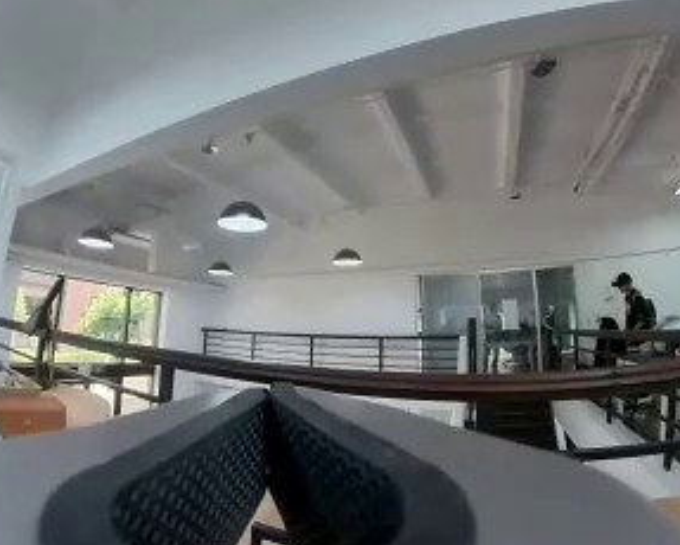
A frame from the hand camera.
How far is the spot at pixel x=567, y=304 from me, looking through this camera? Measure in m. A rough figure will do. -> That's 6.6 metres.
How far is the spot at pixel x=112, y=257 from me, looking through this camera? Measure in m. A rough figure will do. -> That's 5.9 metres.
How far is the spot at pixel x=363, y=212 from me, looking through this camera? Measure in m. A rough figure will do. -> That's 7.3 metres.
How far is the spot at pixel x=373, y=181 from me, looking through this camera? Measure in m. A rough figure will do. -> That's 6.1 metres.
